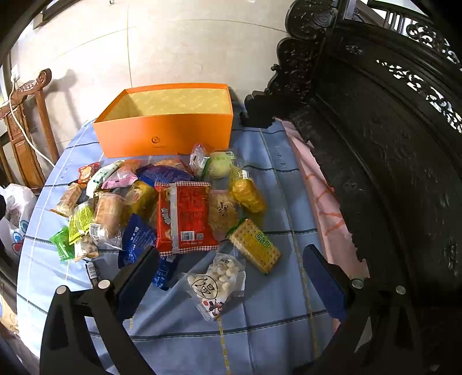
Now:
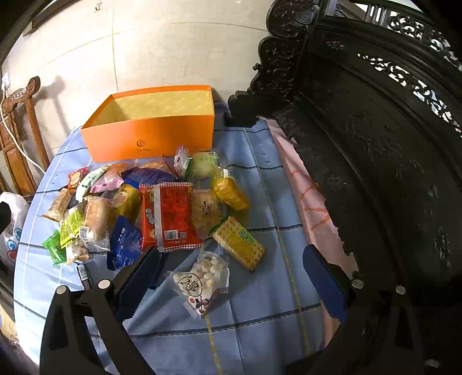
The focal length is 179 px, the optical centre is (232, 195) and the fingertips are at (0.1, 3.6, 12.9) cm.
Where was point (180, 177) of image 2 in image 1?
[196, 177]
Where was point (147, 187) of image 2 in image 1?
[163, 186]
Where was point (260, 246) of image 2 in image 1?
[276, 249]
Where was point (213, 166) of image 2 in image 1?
[231, 166]
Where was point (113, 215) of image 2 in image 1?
[126, 213]
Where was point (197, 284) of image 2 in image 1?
[212, 287]
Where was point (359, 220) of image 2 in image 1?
[372, 226]
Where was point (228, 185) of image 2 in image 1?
[247, 187]
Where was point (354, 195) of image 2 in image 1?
[369, 200]
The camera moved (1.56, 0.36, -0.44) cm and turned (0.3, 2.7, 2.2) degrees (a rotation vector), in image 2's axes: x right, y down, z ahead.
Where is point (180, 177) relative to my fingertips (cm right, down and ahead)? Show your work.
Match in image 1: (196, 177)
Lens distortion: small
With the camera's turn undone = (196, 177) rotated by (-0.3, -2.7, -2.2) degrees = (186, 179)
Parallax in x = 186 - 180 = 6 px, too small to triangulate
Depth ~ 34.3 cm
Right of the camera ~ -10.2 cm
Down from the camera ~ -3.5 cm
Offset = (right, down, depth) - fingertips = (-10.2, -3.5, 34.3) - (0.1, 3.6, 12.9) = (-10.3, -7.1, 21.4) cm
Between the fingers? no
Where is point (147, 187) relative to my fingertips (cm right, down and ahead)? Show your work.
Match in image 1: (163, 186)
Lens distortion: small
With the camera's turn undone = (163, 186) rotated by (-0.3, -2.7, -2.2) degrees = (153, 190)
Parallax in x = 153 - 147 = 6 px, too small to triangulate
Depth ~ 25.3 cm
Right of the camera ~ -13.0 cm
Down from the camera ~ -1.2 cm
Offset = (right, down, depth) - fingertips = (-13.0, -1.2, 25.3) - (0.1, 3.6, 12.9) = (-13.1, -4.8, 12.4) cm
Between the fingers? no
